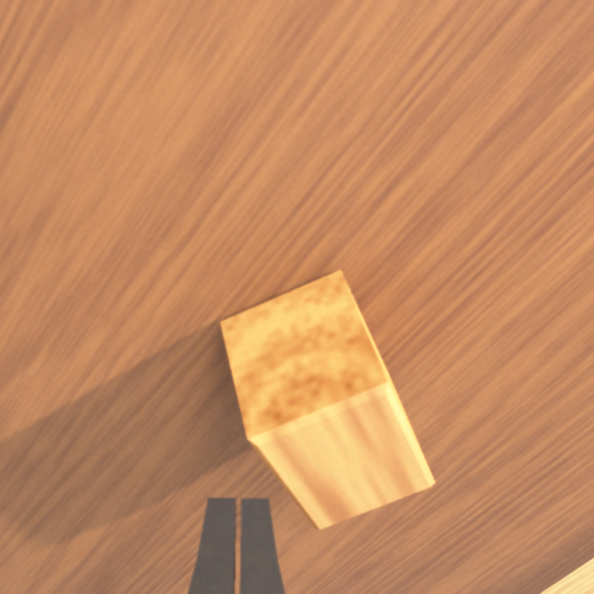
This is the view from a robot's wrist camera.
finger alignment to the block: 1.7 cm right, 1.7 cm up
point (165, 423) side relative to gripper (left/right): left
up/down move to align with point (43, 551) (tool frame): 7.5 cm down
